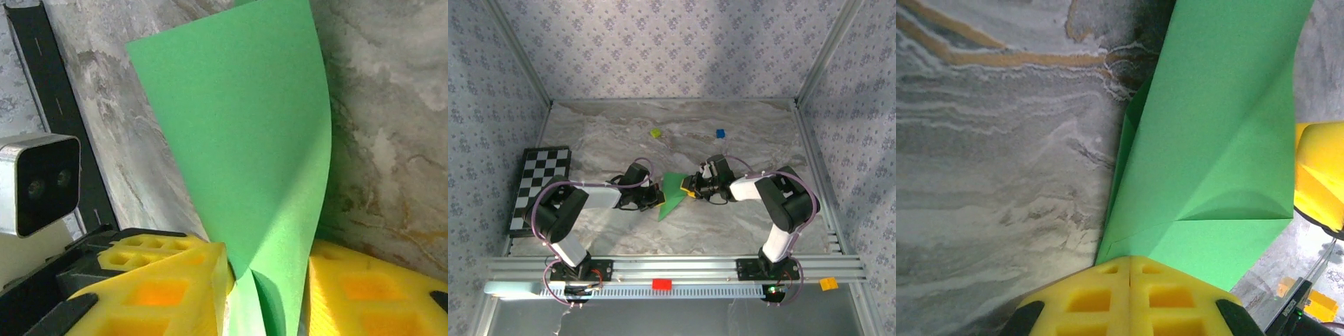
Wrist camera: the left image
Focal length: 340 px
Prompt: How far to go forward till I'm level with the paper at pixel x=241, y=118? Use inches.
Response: 0.3 inches

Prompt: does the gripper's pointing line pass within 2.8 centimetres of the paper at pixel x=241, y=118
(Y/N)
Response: N

